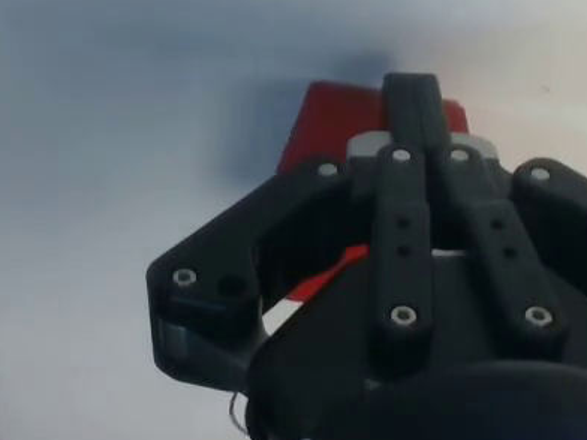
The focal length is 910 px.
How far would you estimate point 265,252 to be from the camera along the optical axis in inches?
6.81

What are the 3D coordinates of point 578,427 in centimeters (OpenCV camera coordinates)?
(3.5, 2.6, 11.2)

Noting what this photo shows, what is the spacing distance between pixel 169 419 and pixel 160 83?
24.4 centimetres

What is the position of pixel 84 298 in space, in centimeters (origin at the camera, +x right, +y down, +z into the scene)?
(-8.5, 3.2, 37.1)

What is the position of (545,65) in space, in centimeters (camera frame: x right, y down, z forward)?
(7.6, -4.7, 27.7)

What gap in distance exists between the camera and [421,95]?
8.72 inches

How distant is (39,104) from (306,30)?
0.085 m

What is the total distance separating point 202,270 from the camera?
0.161 m

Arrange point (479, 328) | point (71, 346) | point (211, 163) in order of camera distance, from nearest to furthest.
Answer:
point (479, 328)
point (211, 163)
point (71, 346)

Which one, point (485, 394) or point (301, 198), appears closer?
point (485, 394)

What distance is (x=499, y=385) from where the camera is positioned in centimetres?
11.8

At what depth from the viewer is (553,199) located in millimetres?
180

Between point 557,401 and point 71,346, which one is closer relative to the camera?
point 557,401

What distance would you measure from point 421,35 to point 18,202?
151mm

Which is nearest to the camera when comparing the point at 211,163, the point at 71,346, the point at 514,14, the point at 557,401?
the point at 557,401

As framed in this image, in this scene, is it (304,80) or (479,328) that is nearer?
(479,328)

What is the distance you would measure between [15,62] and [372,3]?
10.4cm

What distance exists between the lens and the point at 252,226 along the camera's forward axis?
17.2cm

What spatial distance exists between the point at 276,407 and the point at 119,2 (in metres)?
0.151

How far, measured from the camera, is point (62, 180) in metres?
0.310

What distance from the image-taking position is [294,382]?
136 mm

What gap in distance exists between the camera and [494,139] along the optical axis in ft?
0.996
